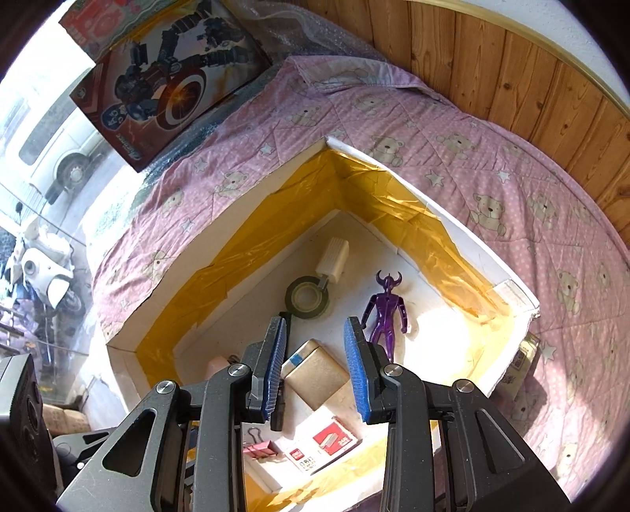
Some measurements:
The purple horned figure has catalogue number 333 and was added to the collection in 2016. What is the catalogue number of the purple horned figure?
The purple horned figure's catalogue number is 333.
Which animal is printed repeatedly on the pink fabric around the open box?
Bears
Please tell me the depth of the spot located at (169, 78) as seen from the camera. Use cm. No need to be exact. Return JSON.
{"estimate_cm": 38}
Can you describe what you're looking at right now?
My two black gripper fingers with blue pads are over an open white box lined with yellow tape, which holds a purple horned figure and other small items and sits on pink patterned fabric.
Is distance camera to the spot at (272, 136) smaller than 70cm? Return JSON.
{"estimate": true}
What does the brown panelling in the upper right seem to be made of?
Wooden planks
